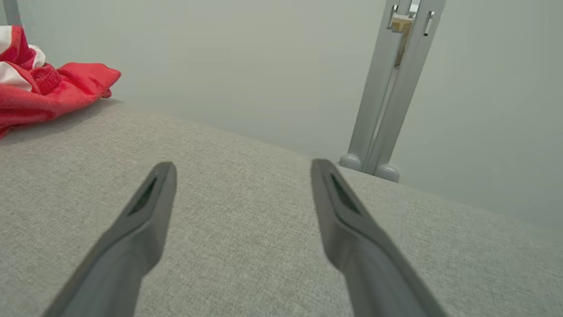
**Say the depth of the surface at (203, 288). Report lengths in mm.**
The surface at (203, 288) sits about 189mm away.

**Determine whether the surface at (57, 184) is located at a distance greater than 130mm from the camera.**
yes

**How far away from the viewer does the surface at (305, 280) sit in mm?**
208mm or so.

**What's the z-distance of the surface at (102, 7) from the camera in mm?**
716mm from the camera.

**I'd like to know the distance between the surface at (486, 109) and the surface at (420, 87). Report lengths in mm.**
Approximately 96mm.

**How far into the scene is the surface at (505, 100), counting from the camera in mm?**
I'd estimate 530mm.

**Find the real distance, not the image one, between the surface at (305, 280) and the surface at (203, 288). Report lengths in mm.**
It comes to 61mm.

